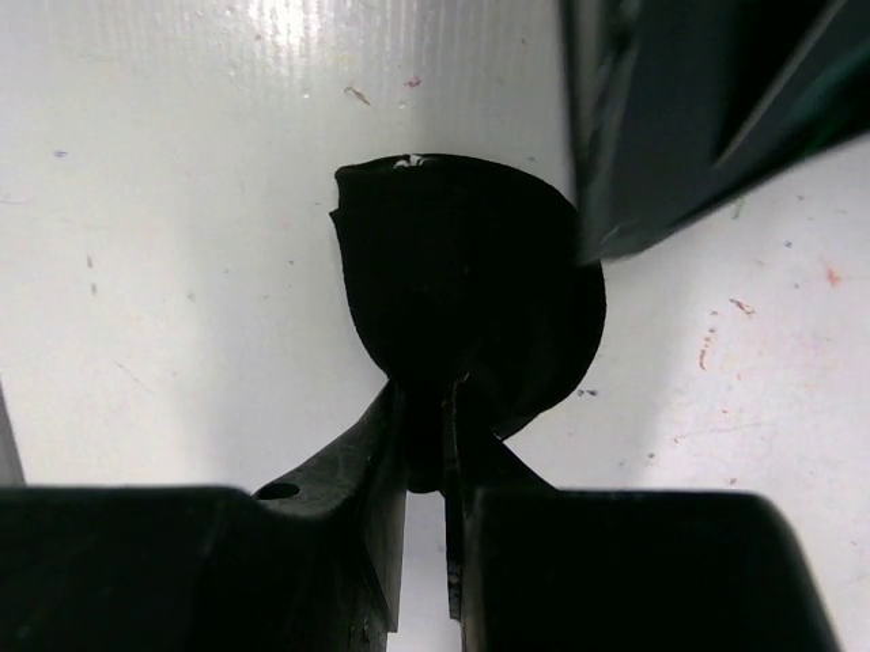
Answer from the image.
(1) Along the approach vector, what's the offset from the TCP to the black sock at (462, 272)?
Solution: 1.2 cm
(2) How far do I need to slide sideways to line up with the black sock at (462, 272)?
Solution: Right: 0.9 cm
